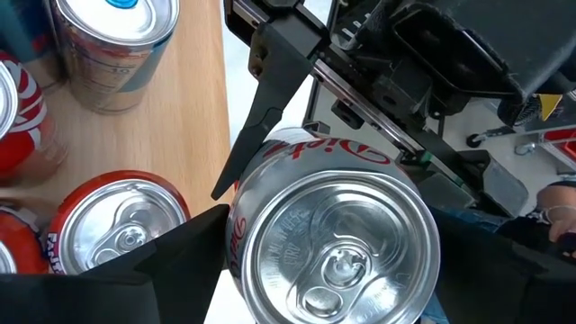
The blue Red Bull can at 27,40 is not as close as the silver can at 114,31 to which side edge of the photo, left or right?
Right
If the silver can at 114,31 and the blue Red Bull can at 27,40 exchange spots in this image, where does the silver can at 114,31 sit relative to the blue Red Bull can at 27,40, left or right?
Left
